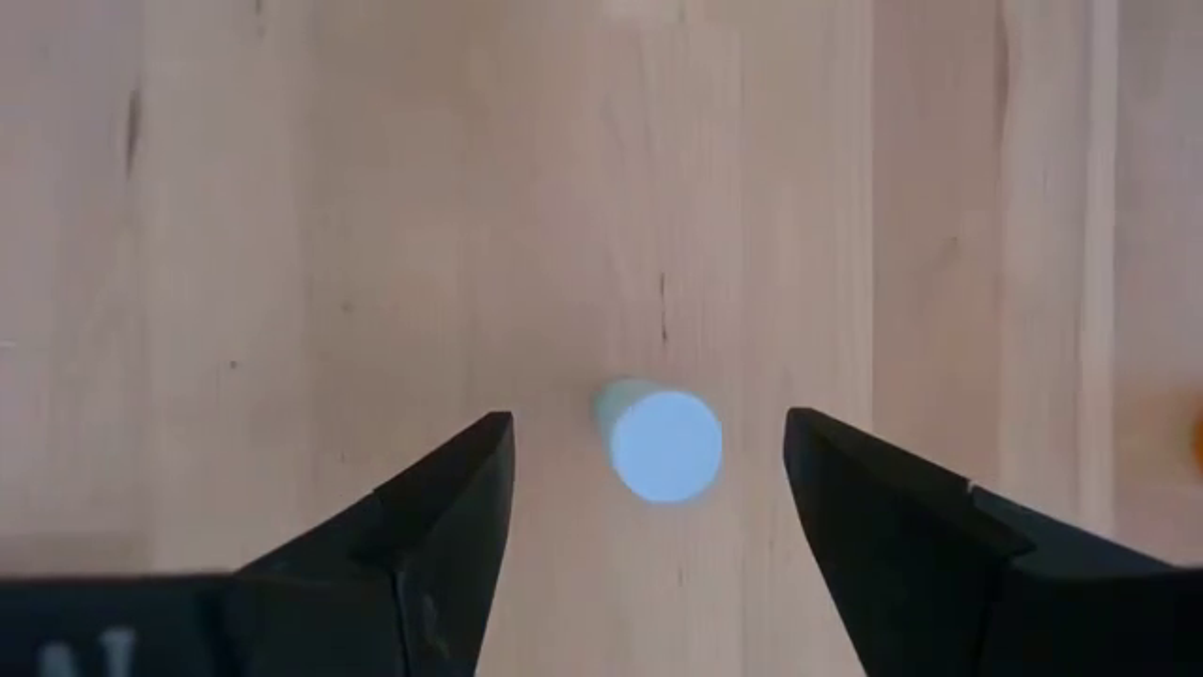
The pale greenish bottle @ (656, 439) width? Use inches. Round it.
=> 1 in
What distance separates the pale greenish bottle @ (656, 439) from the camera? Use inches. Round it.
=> 6 in
